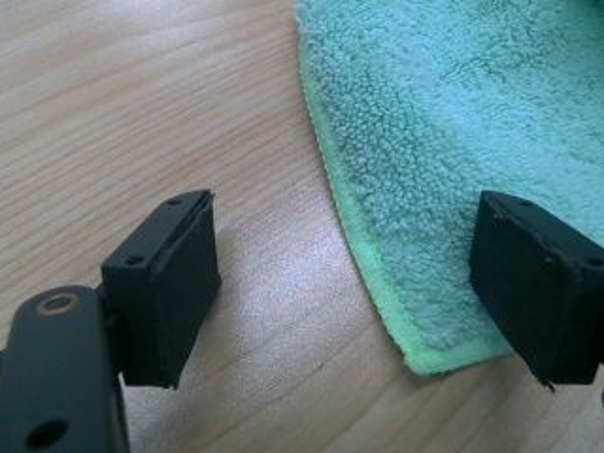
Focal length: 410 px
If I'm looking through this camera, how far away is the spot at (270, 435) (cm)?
Its depth is about 9.1 cm.
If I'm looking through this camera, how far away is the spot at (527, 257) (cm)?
Its depth is about 7.3 cm.
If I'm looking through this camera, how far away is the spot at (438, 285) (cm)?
Its depth is about 9.2 cm.
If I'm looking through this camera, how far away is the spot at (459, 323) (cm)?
Its depth is about 8.9 cm.
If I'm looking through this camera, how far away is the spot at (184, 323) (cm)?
Its depth is about 7.7 cm.
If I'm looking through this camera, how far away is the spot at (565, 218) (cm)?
Its depth is about 9.9 cm.
